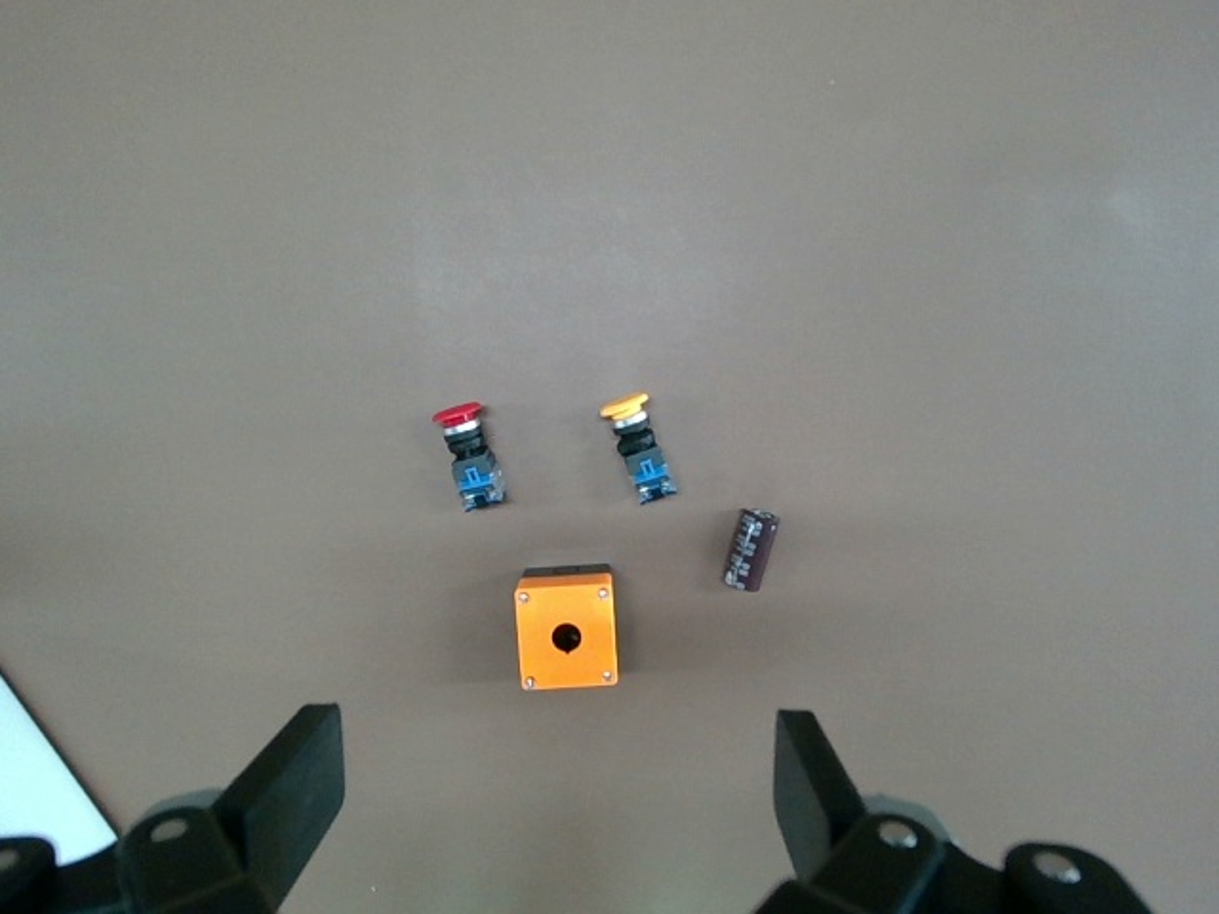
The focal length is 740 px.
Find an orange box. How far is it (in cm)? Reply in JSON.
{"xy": [564, 604], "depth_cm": 54.3}
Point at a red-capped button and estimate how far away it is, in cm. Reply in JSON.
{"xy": [463, 414], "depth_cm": 55.3}
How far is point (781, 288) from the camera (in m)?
0.579
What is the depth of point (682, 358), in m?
0.585
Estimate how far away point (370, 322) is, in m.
0.577
